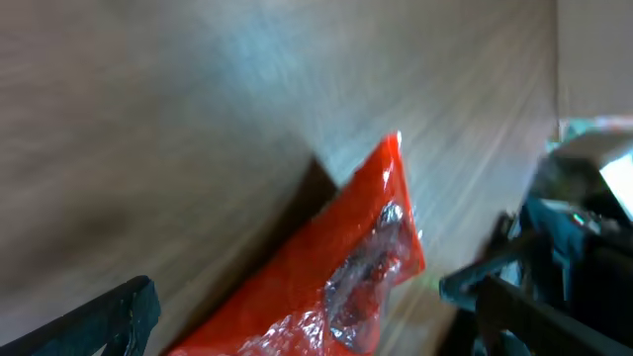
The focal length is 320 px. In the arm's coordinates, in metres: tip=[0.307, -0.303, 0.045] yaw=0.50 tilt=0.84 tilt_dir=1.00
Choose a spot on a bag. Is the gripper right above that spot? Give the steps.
Bag: at (336, 267)
Where the gripper would land: (218, 247)
Gap right in the image ≈ 0.040 m
Gap up in the image ≈ -0.010 m
Image right, in the arm's axes = (cos(yaw), sin(yaw)) = (cos(0.50), sin(0.50)) = (0.878, 0.479)
Image up, in the arm's axes = (-sin(yaw), cos(yaw)) = (-0.479, 0.878)
Move = gap right × image right + gap up × image up = 0.040 × (0.878, 0.479) + (-0.010) × (-0.479, 0.878) = (0.040, 0.010) m
Goal = tip + move = (0.307, -0.303) + (0.040, 0.010) = (0.347, -0.293) m
Length of the move = √(0.040² + 0.010²) = 0.041 m
Lined up (within 0.02 m)? 0.041 ≥ 0.02, so no
